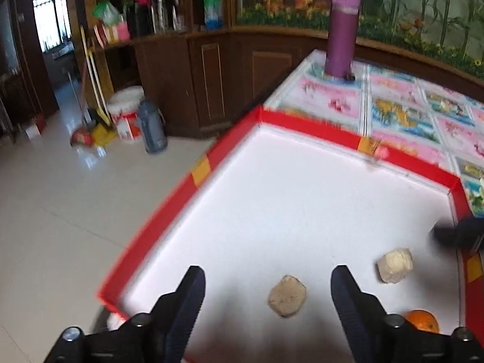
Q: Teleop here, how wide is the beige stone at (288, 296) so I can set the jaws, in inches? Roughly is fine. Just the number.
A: 1
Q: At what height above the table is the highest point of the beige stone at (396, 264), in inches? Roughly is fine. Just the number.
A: 1
